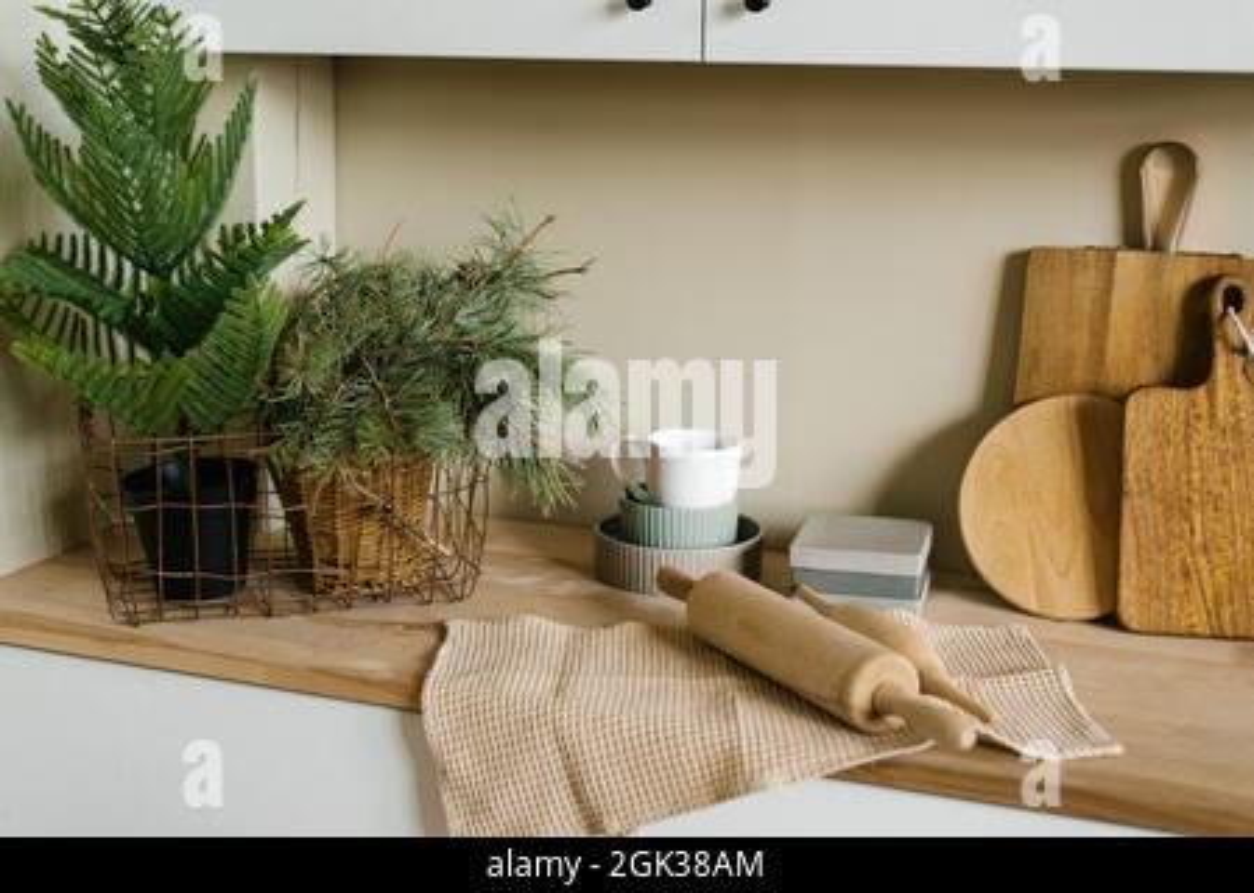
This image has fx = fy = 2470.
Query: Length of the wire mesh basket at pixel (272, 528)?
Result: ~1.1 ft
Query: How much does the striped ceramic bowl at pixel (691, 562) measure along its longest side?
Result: ~0.5 ft
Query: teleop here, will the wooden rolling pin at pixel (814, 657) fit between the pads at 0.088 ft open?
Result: no
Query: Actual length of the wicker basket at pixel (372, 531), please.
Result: ~0.6 ft
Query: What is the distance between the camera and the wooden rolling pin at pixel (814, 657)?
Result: ~6.3 ft
